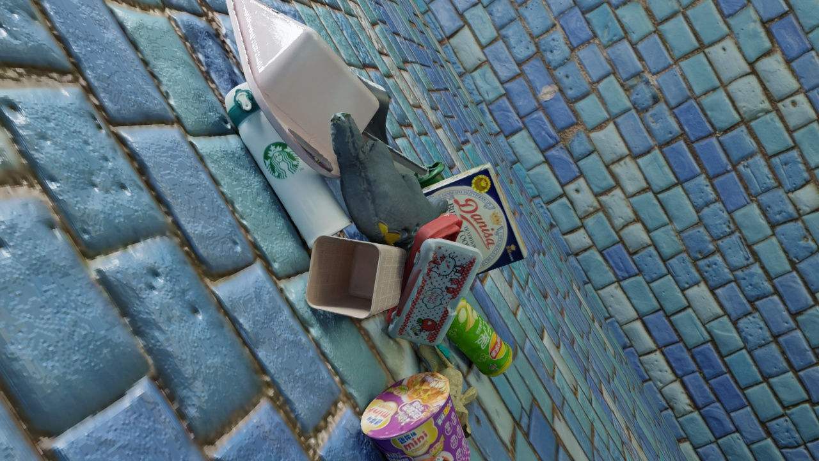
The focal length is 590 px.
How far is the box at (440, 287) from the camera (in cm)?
80.1
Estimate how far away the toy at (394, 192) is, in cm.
82.2
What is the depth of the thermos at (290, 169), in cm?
76.5
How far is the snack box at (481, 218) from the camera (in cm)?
106.8
